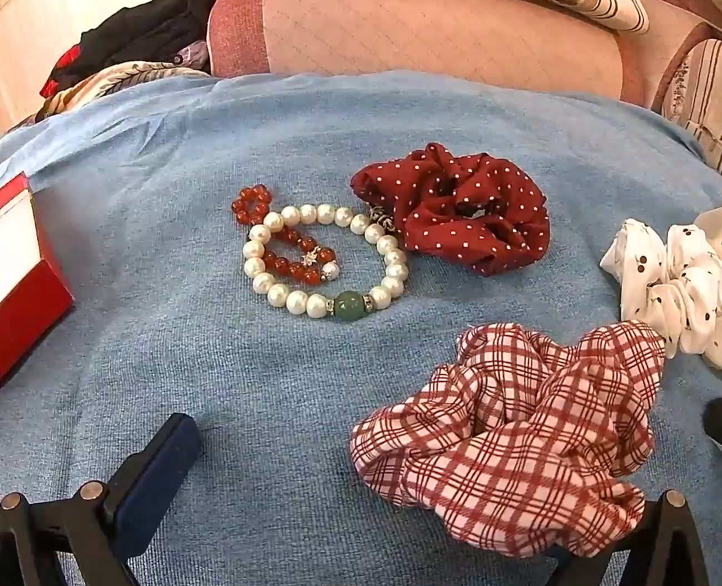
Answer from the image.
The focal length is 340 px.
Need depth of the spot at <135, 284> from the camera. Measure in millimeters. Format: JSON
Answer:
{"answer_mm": 139}
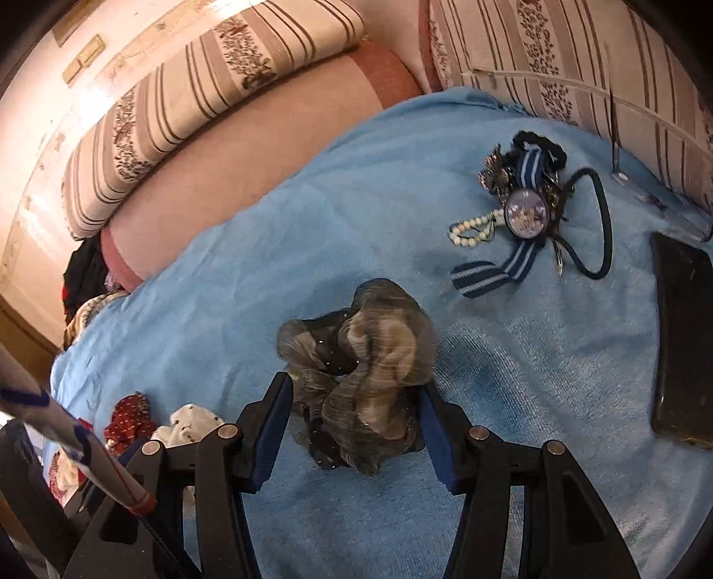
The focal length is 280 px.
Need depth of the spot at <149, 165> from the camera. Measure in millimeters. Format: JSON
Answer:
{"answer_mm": 351}
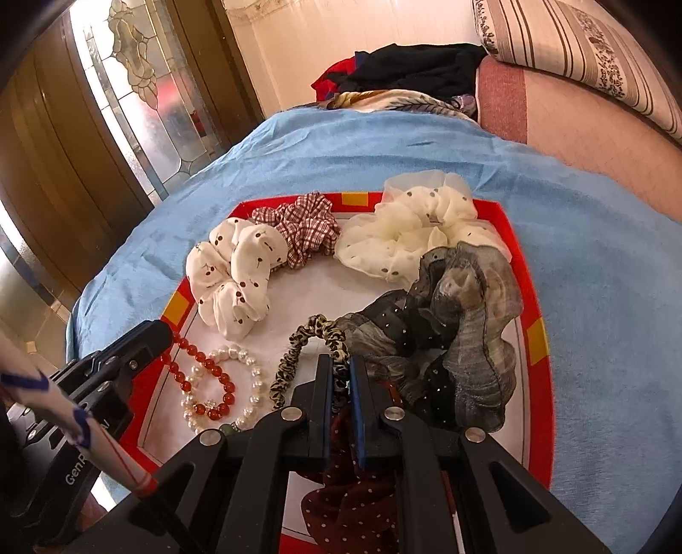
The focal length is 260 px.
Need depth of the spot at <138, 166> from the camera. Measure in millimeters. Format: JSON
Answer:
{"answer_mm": 590}
